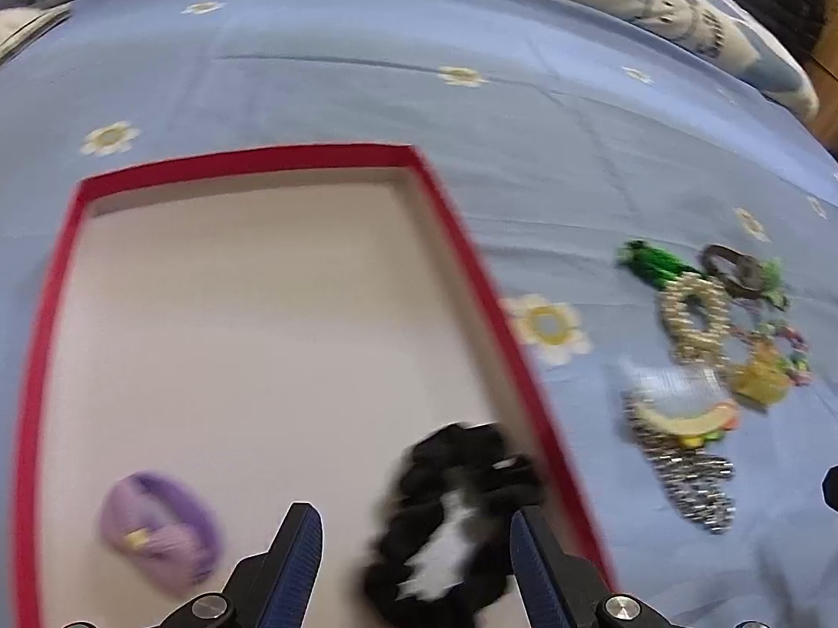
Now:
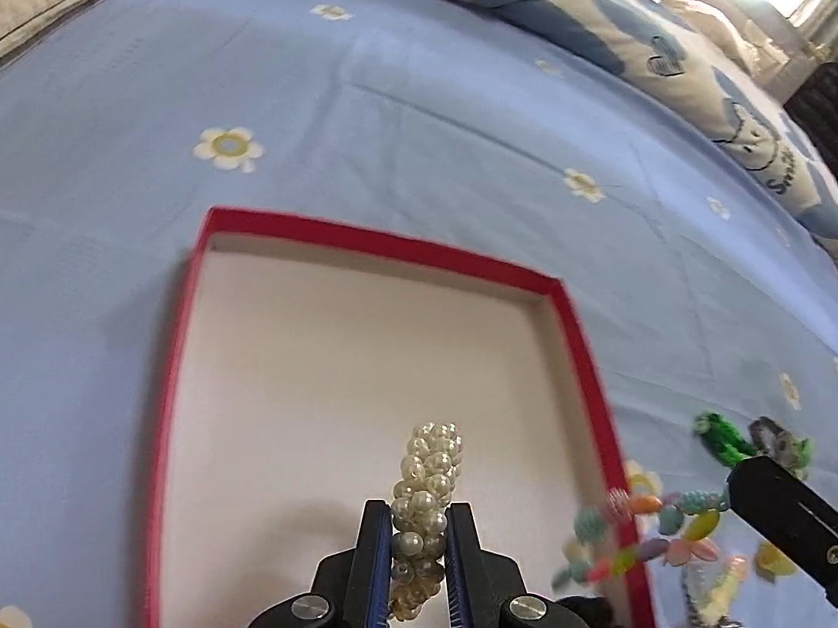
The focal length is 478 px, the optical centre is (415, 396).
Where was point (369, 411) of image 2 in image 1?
[225, 296]
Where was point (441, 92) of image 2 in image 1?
[308, 39]
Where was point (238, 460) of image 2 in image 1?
[112, 361]
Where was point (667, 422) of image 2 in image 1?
[580, 257]
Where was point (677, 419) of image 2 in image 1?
[595, 253]
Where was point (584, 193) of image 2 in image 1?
[462, 81]
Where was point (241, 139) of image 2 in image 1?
[120, 129]
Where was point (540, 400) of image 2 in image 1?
[410, 255]
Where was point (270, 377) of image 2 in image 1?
[139, 291]
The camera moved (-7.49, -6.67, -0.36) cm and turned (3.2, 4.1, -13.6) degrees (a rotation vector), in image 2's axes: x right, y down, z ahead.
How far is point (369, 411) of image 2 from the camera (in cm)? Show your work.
Same point in image 1: (225, 296)
Lens distortion: too large to triangulate
Estimated depth: about 21.8 cm
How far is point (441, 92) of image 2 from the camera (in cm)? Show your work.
Same point in image 1: (308, 39)
Lens distortion: too large to triangulate
Estimated depth: about 39.3 cm
